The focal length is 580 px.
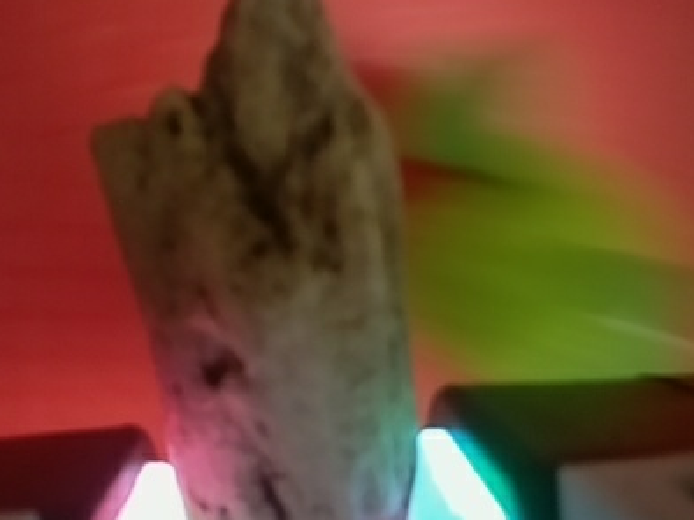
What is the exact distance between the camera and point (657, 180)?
0.389ft

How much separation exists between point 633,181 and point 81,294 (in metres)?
0.107

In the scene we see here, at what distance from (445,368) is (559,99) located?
5.6 cm

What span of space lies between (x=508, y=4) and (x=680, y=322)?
0.082 m

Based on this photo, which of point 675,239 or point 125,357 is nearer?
point 125,357

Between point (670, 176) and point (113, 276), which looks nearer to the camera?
point (113, 276)

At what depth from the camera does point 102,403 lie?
0.343 feet

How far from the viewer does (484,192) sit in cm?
11.0

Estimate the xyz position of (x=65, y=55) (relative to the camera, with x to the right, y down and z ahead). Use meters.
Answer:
(-0.043, -0.031, 0.083)

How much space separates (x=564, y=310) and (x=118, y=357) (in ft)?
0.293

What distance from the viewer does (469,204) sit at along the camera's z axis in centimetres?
11.0

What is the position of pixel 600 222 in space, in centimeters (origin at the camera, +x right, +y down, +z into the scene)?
(5.1, -0.7, 11.9)

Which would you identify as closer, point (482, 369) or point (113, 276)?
point (113, 276)

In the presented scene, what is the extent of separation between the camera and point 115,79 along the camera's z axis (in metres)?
0.087

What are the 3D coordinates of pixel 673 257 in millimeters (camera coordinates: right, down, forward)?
(70, 0, 126)

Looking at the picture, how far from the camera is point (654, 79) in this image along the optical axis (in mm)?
110

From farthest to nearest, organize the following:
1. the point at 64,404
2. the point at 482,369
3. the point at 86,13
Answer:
the point at 482,369
the point at 64,404
the point at 86,13

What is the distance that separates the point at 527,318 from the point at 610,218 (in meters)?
0.026

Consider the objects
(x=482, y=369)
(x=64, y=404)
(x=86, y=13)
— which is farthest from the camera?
(x=482, y=369)

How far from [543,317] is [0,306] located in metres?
0.104

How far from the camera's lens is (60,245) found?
9.3 centimetres

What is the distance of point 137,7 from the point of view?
8.4 cm

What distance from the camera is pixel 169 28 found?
3.39 inches
